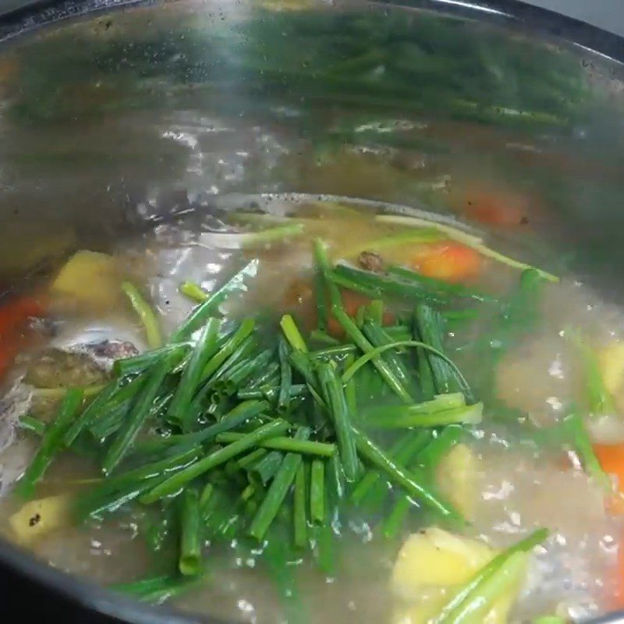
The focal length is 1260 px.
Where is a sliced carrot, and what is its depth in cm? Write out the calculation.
Pixel: (447, 261)
Endpoints: (412, 258), (481, 264)
Size in the image = sqrt((481 - 412)**2 + (264 - 258)**2) = 69 px
Actual size ~ 3.0 cm
Distance = focal length * actual size / size in the image = 1260 * 3.0 / 69 = 54.8 cm
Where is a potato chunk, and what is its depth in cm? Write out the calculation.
Pixel: (88, 282)
Endpoints: (51, 291), (120, 275)
Size in the image = sqrt((120 - 51)**2 + (291 - 275)**2) = 71 px
Actual size ~ 3.0 cm
Distance = focal length * actual size / size in the image = 1260 * 3.0 / 71 = 53.2 cm
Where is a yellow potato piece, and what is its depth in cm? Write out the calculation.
Pixel: (436, 561)
Endpoints: (392, 575), (488, 546)
Size in the image = sqrt((488 - 392)**2 + (575 - 546)**2) = 100 px
Actual size ~ 3.4 cm
Distance = focal length * actual size / size in the image = 1260 * 3.4 / 100 = 42.8 cm
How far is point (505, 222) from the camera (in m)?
0.554
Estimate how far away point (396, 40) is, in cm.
49.0
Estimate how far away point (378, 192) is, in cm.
56.2
